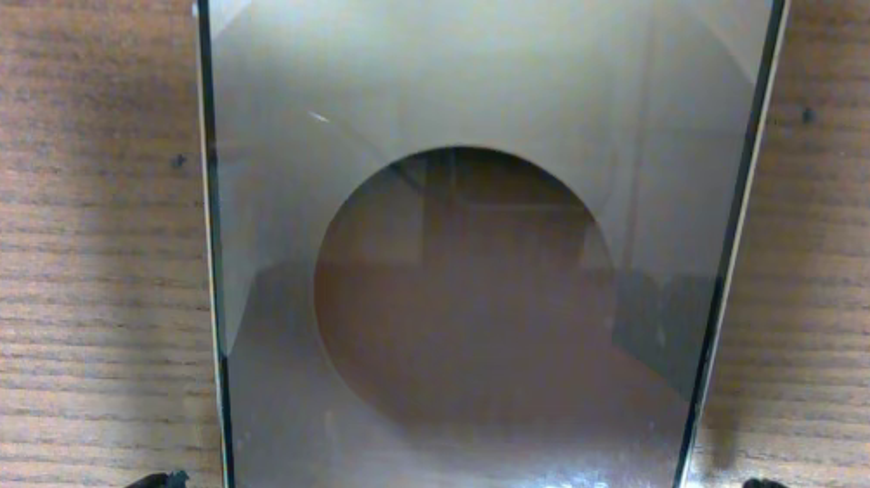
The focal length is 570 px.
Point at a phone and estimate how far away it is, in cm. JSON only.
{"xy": [479, 156], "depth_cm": 8.1}
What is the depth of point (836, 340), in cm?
9.7
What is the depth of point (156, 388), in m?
0.099
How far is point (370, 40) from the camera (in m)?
0.076
